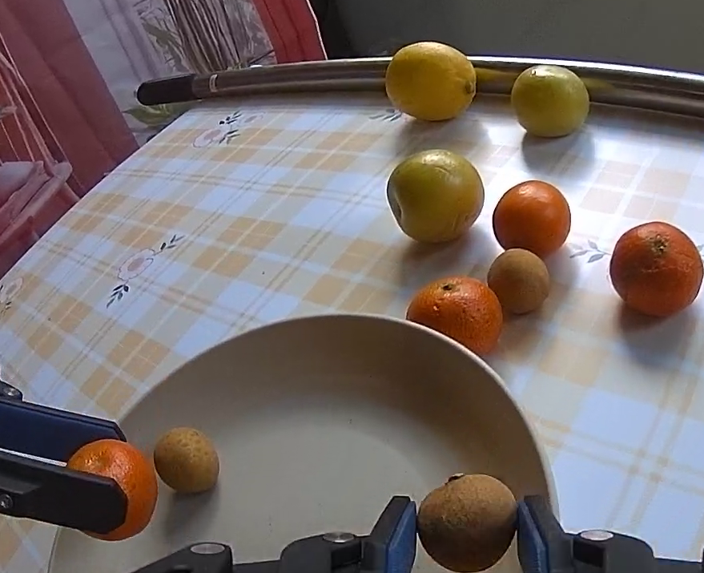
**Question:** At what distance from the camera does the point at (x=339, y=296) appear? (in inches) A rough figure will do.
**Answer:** 12

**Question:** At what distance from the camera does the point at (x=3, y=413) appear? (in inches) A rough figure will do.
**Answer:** 7

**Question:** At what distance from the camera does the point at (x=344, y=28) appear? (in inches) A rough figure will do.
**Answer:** 69

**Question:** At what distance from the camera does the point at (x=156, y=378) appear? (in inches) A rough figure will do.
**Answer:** 12

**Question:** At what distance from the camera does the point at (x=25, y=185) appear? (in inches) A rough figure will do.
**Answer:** 32

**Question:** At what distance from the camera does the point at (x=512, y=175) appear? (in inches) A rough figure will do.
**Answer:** 13

